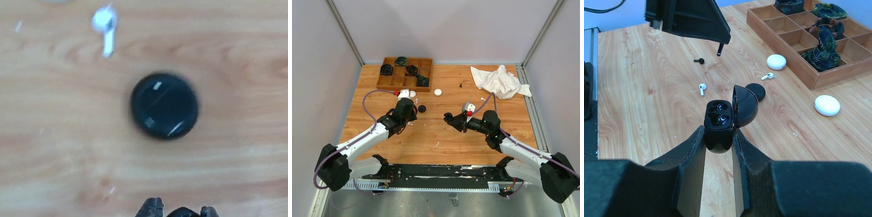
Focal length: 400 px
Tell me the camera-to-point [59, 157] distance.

0.278 m or so.

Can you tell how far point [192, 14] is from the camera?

0.316 m from the camera.

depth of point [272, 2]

0.325 m from the camera.

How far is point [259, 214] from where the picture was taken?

About 0.276 m.

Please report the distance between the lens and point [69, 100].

That's 0.290 m.

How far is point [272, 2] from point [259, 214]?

Approximately 0.170 m.

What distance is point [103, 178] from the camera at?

0.276 m or so.

